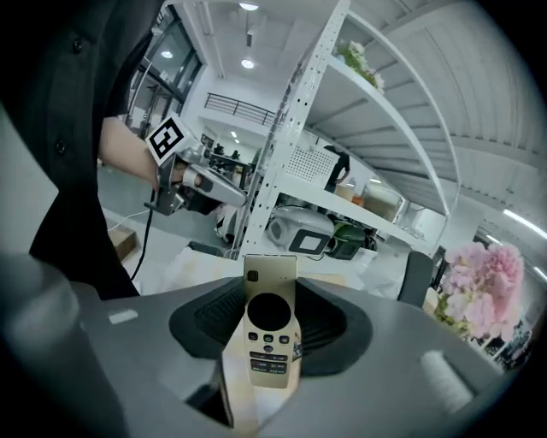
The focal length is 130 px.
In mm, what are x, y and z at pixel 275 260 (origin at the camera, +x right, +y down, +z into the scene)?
(4, 36, 100)

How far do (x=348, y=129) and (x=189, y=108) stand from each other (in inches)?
263.47

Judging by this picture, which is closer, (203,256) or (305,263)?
(203,256)

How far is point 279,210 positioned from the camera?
0.79 meters

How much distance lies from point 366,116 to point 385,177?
93.4cm

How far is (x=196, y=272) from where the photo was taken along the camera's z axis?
0.889 ft

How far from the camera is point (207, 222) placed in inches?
53.14

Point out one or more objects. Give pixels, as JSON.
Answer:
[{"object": "pale gold remote control", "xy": [270, 342]}]

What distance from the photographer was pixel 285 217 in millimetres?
687

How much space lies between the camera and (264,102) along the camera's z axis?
4477 millimetres

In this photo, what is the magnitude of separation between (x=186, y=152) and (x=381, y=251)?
1.59m

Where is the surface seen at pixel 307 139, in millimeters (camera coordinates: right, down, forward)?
(189, -388, 603)

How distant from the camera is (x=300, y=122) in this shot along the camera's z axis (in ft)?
0.95

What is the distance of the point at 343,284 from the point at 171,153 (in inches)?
24.05

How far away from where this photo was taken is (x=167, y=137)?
149 millimetres

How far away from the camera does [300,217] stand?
0.64 m

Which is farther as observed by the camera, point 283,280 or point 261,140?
point 261,140

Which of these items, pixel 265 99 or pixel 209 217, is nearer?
pixel 209 217
